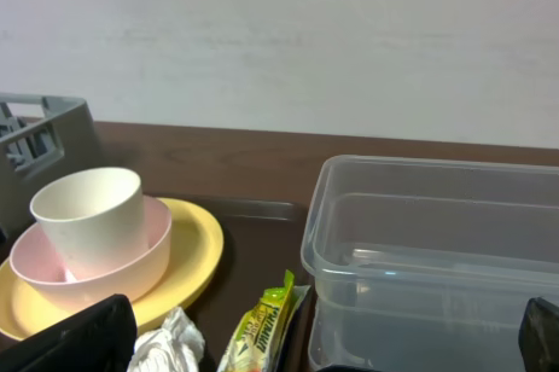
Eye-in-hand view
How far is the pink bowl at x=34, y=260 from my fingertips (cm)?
roughly 30.4cm

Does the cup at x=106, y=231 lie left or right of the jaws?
Left, no doubt.

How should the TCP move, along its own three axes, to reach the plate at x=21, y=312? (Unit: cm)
The gripper should go 23.6cm to the left, 14.3cm down and 16.2cm forward.

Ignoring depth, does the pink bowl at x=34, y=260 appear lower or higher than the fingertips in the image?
The pink bowl at x=34, y=260 is higher in the image.

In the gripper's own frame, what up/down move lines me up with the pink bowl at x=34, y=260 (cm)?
You'd move 10.4cm down.

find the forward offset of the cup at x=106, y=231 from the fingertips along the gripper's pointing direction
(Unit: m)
The cup at x=106, y=231: 0.167m.

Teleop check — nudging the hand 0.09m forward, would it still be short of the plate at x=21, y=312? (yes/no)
yes

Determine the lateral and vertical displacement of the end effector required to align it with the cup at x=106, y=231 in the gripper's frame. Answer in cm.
To line the gripper up with the cup at x=106, y=231 in its own frame, it should move 15.5cm to the left and 7.3cm down.

